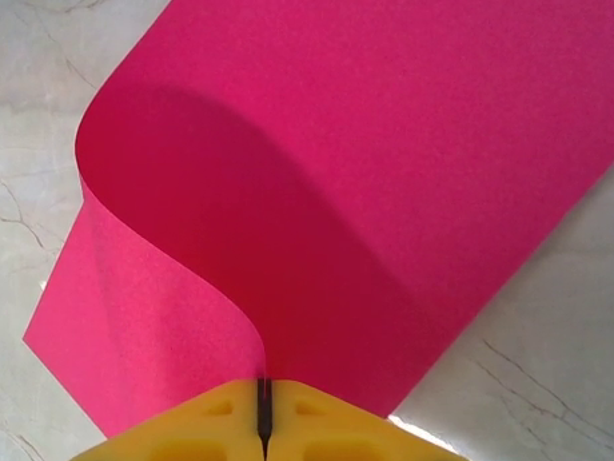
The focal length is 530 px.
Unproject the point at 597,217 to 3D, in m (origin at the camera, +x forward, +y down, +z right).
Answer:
(0.093, -0.002, 0.049)

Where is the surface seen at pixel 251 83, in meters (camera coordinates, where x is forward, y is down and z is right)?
(0.114, -0.032, -0.012)

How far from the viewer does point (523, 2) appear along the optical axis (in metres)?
0.092

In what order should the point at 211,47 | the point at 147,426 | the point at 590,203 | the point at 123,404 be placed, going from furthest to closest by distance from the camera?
1. the point at 123,404
2. the point at 211,47
3. the point at 590,203
4. the point at 147,426

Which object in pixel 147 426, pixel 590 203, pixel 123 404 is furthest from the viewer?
pixel 123 404

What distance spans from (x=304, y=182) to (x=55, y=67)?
8.4 centimetres

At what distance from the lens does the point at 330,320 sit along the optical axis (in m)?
0.112

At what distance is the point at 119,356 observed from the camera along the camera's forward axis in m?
0.138

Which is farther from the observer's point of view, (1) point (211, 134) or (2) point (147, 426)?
(1) point (211, 134)

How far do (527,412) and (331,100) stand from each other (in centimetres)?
7.0

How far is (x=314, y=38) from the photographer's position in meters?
0.107

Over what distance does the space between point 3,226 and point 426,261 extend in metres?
0.130

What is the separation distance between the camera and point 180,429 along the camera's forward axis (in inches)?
2.84

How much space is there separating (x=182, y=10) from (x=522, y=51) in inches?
2.95

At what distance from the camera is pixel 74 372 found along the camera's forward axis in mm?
151

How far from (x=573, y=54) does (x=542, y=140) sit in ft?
0.049

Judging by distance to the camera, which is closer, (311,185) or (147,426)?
(147,426)

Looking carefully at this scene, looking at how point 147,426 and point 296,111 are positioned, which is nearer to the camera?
point 147,426

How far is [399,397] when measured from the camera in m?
0.110

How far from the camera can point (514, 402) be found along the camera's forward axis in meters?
0.103

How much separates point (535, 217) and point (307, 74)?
2.04 inches

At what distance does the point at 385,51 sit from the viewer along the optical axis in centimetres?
10.2

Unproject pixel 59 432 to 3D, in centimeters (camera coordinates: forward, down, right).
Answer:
(15.7, 6.2, -7.6)
